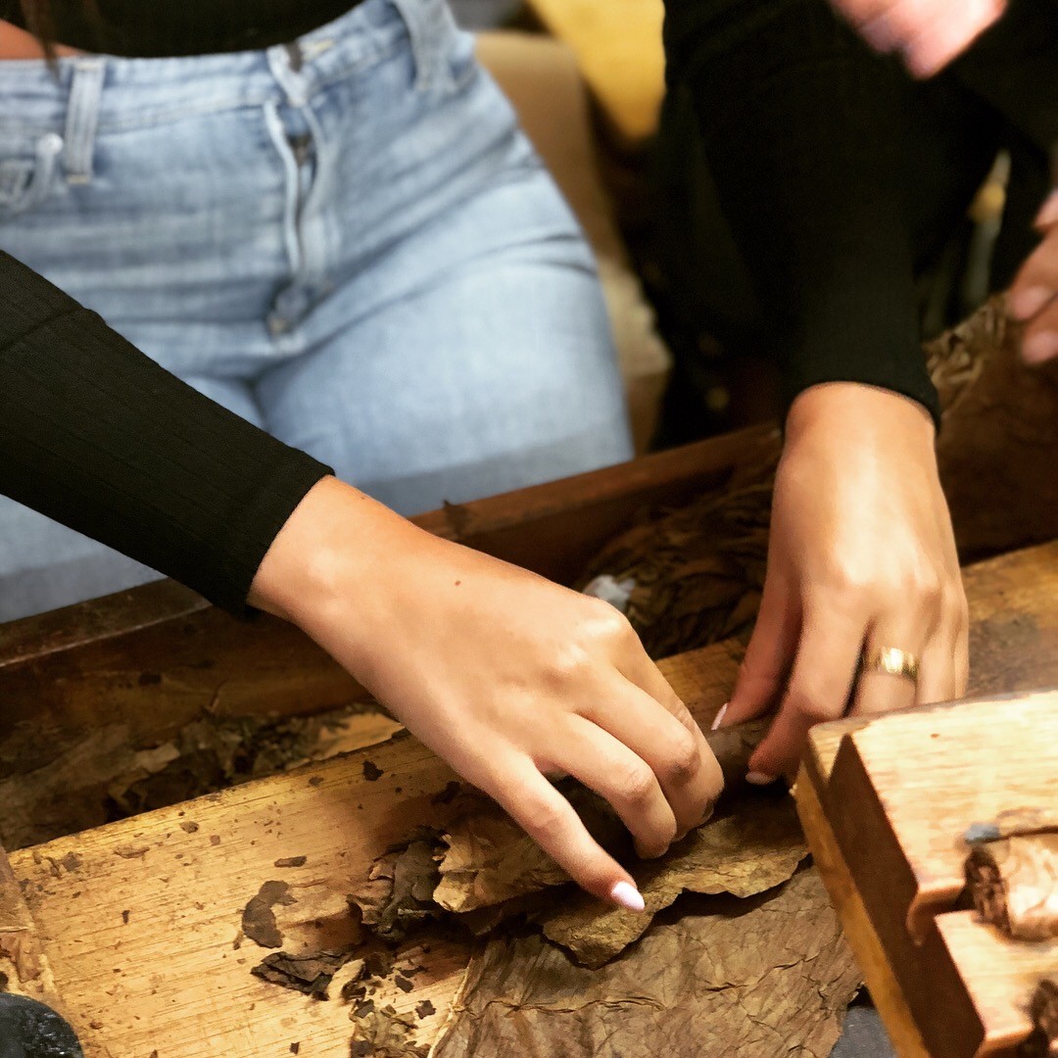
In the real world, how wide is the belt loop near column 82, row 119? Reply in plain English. About 1.4 centimeters across.
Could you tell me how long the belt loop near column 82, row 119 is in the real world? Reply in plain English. That's around 5.7 centimeters.
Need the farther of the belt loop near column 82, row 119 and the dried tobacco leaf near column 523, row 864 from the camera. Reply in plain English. I think the belt loop.
